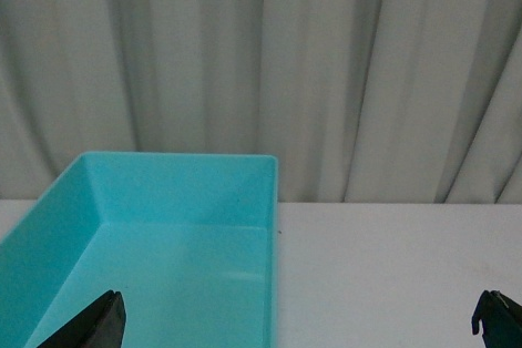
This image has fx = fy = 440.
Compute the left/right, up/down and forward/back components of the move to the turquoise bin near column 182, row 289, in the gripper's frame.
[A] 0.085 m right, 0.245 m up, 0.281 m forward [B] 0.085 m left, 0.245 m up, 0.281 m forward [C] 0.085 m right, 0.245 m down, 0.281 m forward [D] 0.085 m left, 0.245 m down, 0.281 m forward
[D] 0.085 m left, 0.245 m down, 0.281 m forward
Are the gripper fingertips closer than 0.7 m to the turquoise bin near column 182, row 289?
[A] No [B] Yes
[B] Yes
